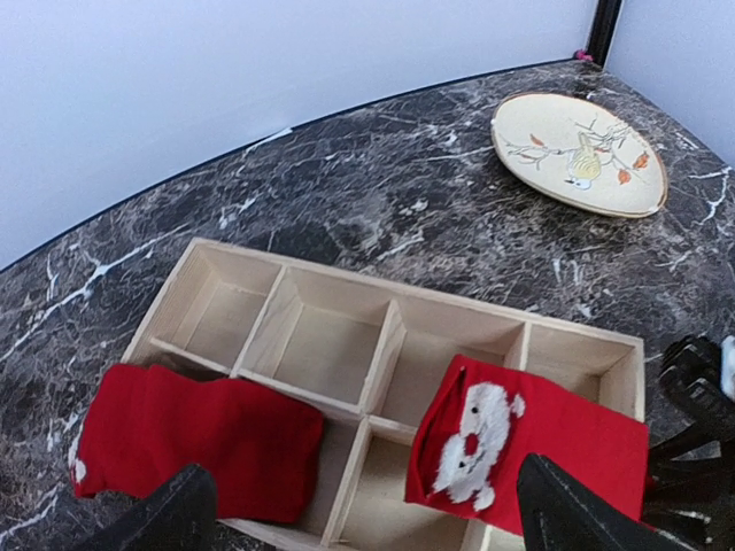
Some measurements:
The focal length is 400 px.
The patterned ceramic plate located at x=563, y=144 is, relative to the gripper in this image, on the right.
Looking at the image, the patterned ceramic plate located at x=563, y=144 is positioned relative to the wooden tray located at x=361, y=347 in this vertical direction: up.
To place the patterned ceramic plate located at x=563, y=144 at the wooden tray located at x=361, y=347, the robot would have to move it horizontally to the left in the image.
